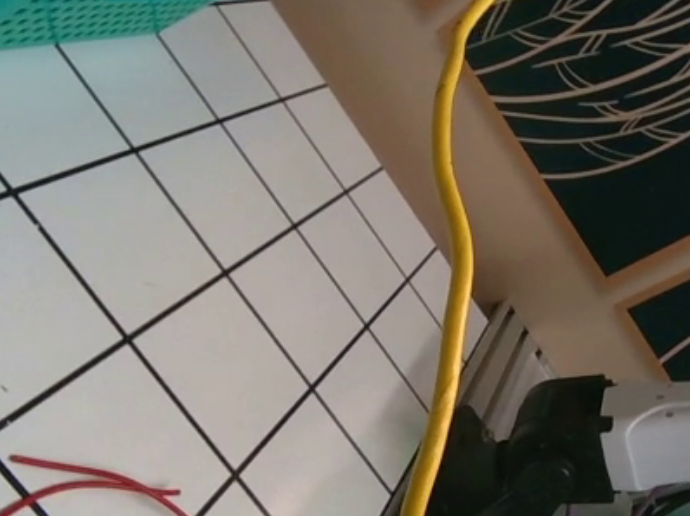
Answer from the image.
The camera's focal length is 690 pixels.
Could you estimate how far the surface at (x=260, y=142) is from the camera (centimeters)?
57.8 cm.
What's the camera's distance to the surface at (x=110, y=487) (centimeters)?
33.8 cm.
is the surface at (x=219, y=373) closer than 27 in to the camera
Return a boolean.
True
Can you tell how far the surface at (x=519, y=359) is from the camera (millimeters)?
742 mm.
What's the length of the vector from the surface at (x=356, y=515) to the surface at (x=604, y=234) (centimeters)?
43.1 cm.
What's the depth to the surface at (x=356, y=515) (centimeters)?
45.1 cm.
